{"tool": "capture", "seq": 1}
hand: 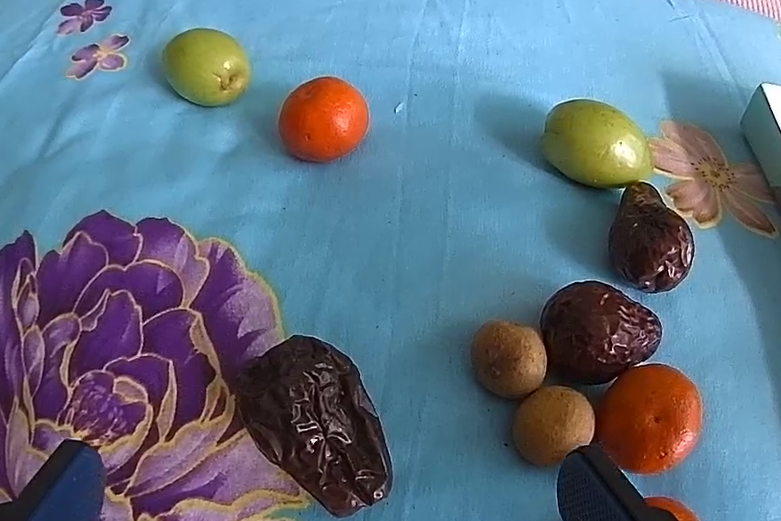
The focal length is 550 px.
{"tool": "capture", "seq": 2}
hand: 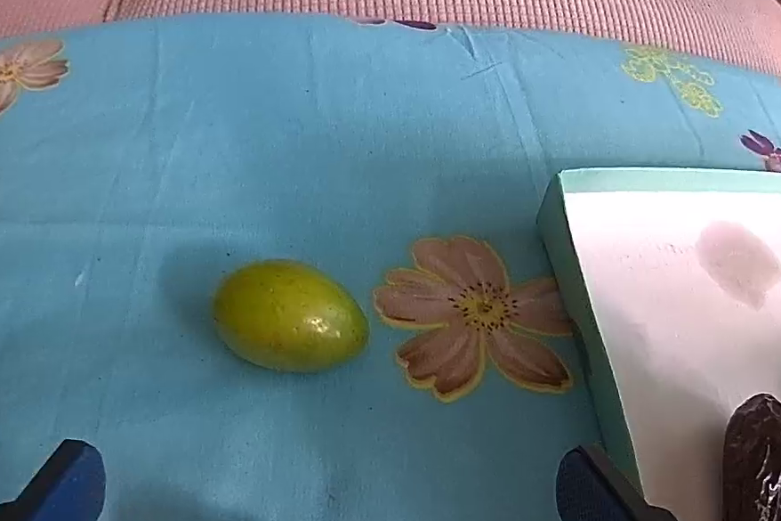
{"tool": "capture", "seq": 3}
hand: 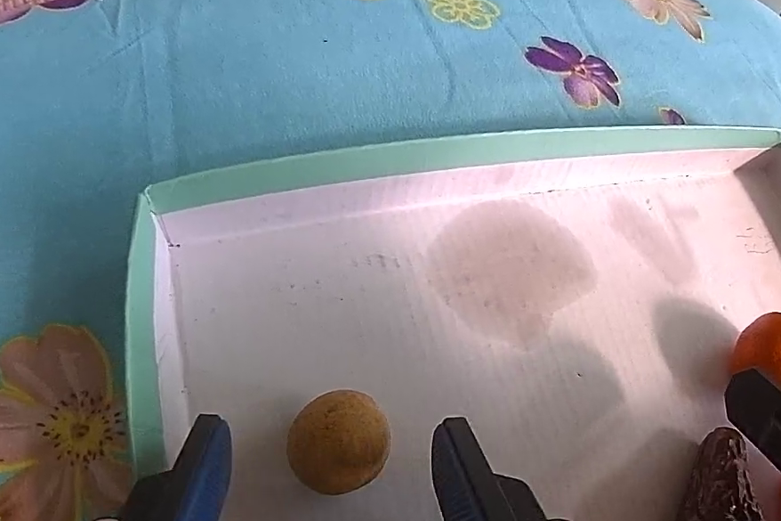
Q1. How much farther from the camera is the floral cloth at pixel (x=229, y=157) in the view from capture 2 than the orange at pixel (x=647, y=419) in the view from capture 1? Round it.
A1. 4 inches

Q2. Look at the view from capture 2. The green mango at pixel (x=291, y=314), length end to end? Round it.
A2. 2 inches

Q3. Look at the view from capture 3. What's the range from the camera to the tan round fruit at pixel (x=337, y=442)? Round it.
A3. 5 inches

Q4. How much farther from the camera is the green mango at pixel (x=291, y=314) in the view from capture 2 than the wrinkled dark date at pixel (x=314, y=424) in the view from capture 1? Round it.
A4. 1 inch

